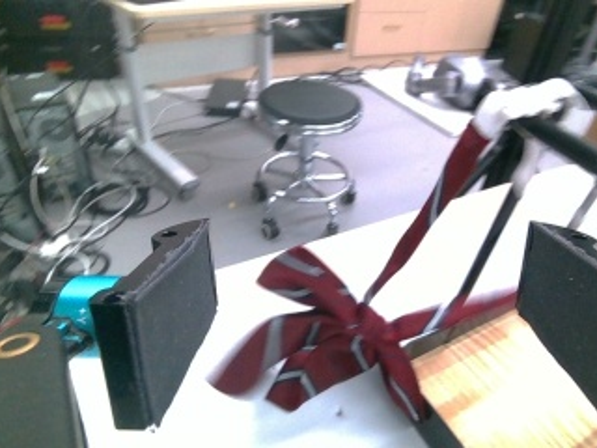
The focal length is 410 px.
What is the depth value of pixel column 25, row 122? Roughly 127.2 cm.
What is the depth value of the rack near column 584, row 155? Roughly 11.5 cm.
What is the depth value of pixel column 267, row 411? Roughly 24.2 cm.
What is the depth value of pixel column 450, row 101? Roughly 231.0 cm.
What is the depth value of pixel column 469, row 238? Roughly 38.6 cm.
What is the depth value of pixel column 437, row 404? Roughly 23.7 cm.
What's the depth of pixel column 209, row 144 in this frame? Roughly 185.3 cm.
